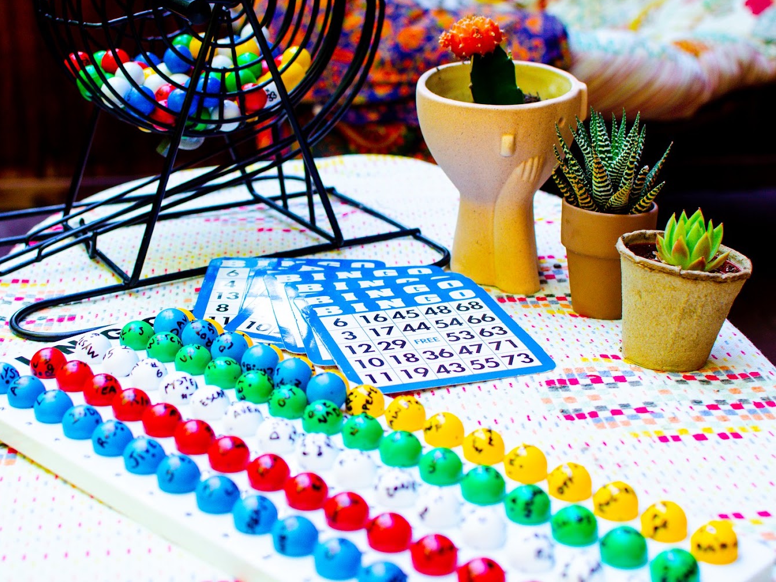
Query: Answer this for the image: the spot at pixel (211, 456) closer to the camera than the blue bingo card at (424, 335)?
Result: Yep
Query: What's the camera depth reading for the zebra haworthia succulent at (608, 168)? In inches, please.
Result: 29.3 inches
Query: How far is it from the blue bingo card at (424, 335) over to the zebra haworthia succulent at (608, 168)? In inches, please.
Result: 5.7 inches
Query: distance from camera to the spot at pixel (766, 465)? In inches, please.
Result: 25.5 inches
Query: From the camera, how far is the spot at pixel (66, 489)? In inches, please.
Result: 24.7 inches
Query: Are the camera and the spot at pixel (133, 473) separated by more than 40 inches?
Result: Nope
